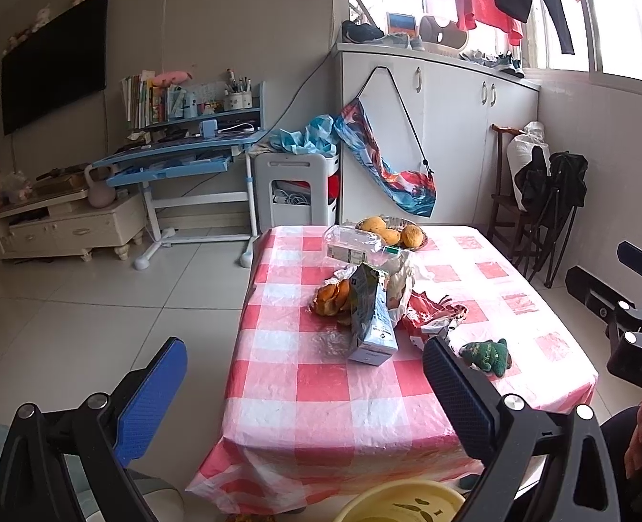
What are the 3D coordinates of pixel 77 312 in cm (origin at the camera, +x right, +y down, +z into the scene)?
(-107.6, 23.6, 96.1)

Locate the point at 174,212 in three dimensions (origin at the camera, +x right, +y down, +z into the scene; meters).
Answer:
(-0.893, -0.294, 1.618)

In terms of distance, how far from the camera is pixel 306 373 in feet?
1.029

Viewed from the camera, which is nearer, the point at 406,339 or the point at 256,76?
the point at 406,339

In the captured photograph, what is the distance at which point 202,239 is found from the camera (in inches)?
60.12

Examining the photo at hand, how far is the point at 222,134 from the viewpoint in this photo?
1153 mm

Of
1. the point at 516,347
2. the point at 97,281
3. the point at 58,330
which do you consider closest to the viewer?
the point at 516,347

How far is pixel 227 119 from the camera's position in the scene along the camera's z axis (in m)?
1.329

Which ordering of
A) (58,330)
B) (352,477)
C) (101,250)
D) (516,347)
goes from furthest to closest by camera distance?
1. (101,250)
2. (58,330)
3. (516,347)
4. (352,477)

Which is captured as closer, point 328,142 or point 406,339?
point 406,339

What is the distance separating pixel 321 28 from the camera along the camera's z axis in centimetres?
117.5

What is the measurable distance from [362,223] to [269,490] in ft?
1.708

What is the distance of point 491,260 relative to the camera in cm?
53.2

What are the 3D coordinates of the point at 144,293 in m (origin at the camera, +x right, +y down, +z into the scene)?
(-0.773, 0.145, 1.118)

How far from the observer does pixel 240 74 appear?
1.273 meters

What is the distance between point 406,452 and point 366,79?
1363 mm

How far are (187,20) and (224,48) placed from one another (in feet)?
0.992

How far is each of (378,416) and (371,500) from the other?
0.755 feet

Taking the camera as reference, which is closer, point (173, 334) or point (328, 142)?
point (173, 334)

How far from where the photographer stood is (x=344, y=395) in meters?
0.287

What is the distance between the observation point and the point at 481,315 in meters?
0.394

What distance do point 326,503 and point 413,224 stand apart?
0.643 metres

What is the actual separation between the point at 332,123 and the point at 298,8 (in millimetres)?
725
